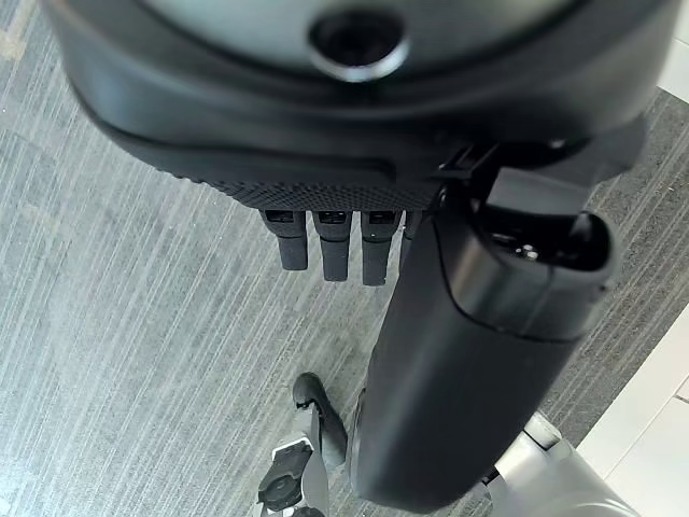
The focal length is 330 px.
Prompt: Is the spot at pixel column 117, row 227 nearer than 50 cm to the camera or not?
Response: Nope

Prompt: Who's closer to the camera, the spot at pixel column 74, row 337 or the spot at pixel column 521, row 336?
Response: spot at pixel column 521, row 336

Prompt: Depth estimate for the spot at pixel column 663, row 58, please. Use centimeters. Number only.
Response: 4.8

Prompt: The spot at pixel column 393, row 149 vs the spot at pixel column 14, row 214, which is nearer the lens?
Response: spot at pixel column 393, row 149

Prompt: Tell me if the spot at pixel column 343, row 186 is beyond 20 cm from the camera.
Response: Nope

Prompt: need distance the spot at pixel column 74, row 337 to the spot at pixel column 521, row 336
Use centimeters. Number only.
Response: 90.8

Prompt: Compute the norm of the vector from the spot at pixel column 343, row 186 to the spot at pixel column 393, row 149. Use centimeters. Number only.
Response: 2.1

